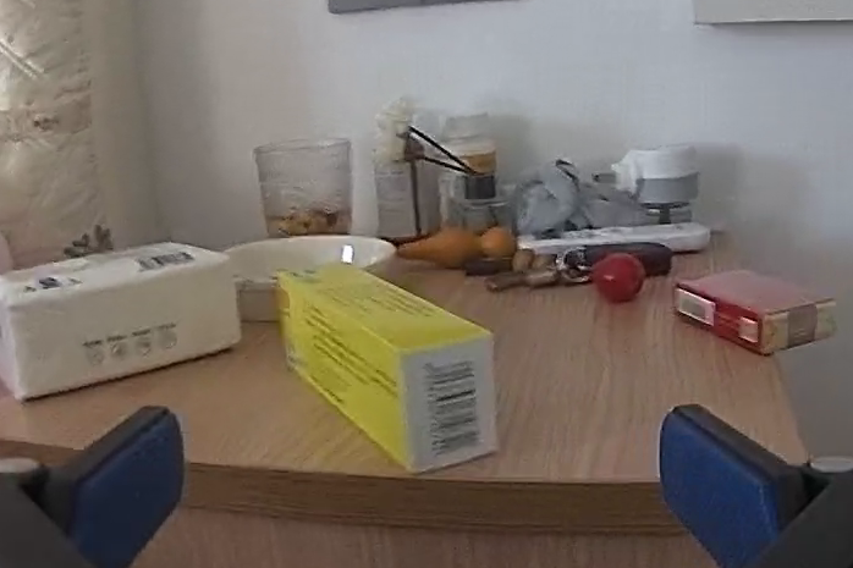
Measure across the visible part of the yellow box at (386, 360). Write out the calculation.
Actual span ≈ 6.1 cm
Endpoints: (356, 424), (417, 297)
Span in the image = √((417 - 356)² + (424 - 297)²) = 141 px
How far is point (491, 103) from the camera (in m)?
0.767
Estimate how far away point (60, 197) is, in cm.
71.9
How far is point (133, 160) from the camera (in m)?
0.793
